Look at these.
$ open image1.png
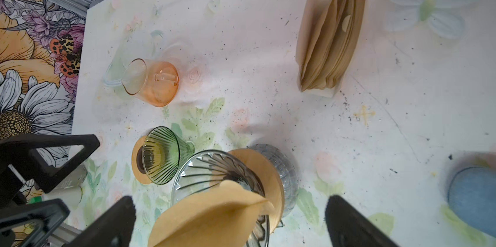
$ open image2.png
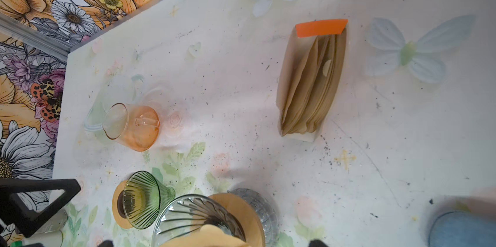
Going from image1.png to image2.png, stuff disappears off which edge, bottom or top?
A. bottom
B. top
A
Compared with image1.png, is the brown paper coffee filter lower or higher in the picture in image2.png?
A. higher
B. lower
B
